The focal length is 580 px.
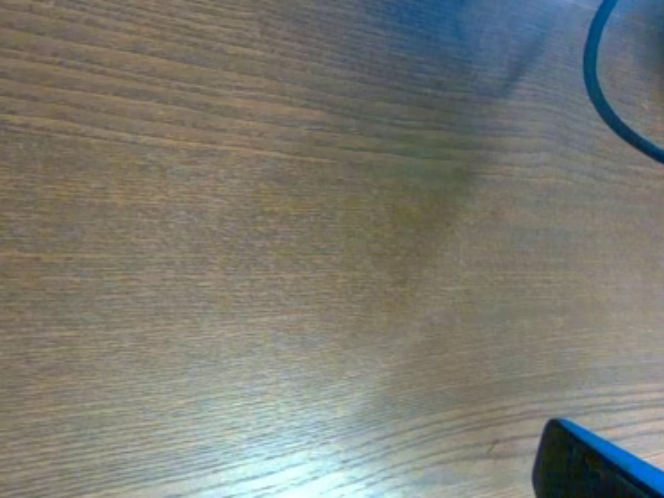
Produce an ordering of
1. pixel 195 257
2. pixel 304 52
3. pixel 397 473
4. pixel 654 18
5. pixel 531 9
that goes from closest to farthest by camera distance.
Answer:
1. pixel 195 257
2. pixel 304 52
3. pixel 397 473
4. pixel 531 9
5. pixel 654 18

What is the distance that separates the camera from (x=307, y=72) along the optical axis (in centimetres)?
26.9

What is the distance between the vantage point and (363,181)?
0.945 ft

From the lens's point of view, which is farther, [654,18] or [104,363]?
[654,18]

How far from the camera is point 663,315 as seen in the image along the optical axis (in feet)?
1.415

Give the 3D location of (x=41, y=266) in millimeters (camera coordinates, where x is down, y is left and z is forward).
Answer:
(7, 110, 206)

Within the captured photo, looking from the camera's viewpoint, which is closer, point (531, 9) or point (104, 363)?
point (104, 363)

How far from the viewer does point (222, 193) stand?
247 mm

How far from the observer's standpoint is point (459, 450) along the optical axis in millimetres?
327

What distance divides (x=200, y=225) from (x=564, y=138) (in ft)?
0.791

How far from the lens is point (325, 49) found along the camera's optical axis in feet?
0.902

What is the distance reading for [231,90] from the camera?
24.8 centimetres

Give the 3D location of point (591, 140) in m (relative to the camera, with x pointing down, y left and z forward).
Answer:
(-0.068, -0.160, 0.385)

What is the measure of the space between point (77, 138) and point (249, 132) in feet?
0.242

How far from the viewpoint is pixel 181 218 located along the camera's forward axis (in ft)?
0.776

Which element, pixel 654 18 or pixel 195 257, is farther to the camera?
pixel 654 18

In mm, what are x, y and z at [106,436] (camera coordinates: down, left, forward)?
(75, 90, 221)

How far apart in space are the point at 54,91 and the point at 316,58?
0.121 m

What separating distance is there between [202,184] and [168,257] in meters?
0.034

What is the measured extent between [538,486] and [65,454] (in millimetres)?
181

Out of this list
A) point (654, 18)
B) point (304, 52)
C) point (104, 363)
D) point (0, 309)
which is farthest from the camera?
point (654, 18)

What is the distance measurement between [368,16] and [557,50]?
0.458 feet

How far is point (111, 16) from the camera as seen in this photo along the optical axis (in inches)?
8.62
